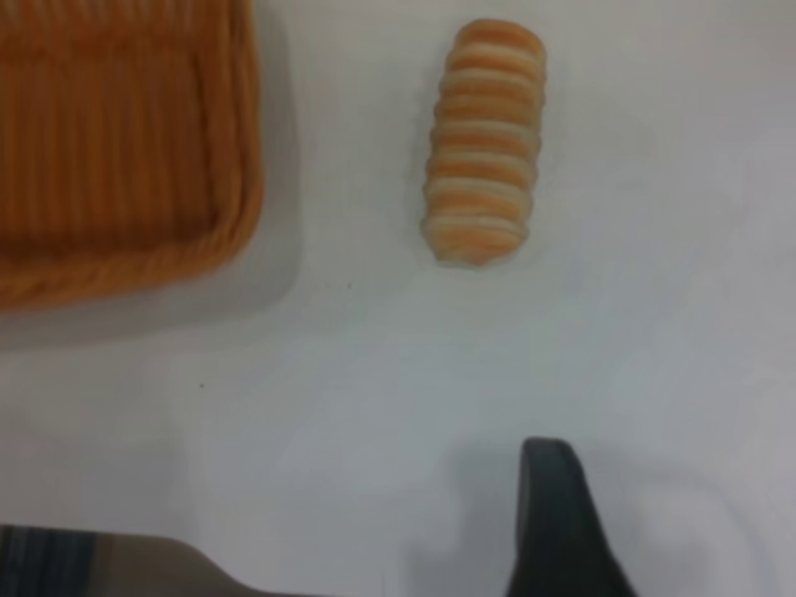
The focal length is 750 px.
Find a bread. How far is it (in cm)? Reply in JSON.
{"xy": [485, 136], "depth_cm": 42.3}
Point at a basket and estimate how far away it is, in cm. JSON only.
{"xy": [131, 168], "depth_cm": 45.6}
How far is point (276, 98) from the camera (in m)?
0.474
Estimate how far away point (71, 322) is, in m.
0.448
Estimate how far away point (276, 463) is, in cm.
42.9
